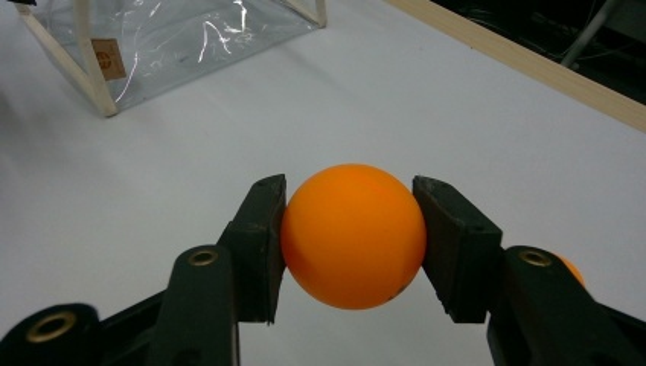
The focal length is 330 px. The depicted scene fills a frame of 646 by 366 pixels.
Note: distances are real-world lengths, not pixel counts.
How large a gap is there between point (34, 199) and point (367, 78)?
28.7 cm

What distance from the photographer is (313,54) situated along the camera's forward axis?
347 mm

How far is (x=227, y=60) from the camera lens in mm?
332

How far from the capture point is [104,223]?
0.217 metres

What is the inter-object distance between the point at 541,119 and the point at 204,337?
347 mm

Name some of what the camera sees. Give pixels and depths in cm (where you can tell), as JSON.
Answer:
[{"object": "clear bag", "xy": [174, 38]}, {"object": "held ball", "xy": [354, 255], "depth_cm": 7.2}]

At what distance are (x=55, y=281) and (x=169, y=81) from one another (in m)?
0.191

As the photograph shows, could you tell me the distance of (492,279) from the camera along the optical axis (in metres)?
0.072

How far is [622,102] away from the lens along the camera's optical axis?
0.363m

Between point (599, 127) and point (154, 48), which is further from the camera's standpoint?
point (154, 48)

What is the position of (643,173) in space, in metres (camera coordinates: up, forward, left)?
(0.008, 0.272, -0.265)

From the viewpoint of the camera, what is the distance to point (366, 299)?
0.243ft

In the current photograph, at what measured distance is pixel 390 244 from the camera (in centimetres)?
7.3

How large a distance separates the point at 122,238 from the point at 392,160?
0.652ft

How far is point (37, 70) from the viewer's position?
0.304 meters

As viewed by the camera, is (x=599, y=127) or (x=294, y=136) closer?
(x=294, y=136)

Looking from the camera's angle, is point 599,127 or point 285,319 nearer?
point 285,319

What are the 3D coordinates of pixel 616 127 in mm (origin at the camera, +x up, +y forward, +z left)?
(51, 303, -270)
